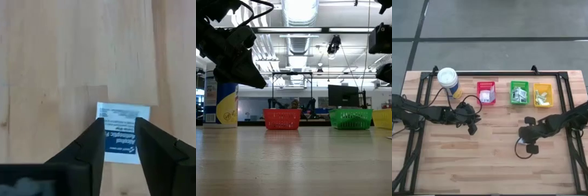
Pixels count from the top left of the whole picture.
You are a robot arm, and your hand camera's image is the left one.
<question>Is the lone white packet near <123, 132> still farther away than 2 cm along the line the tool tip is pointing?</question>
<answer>Yes</answer>
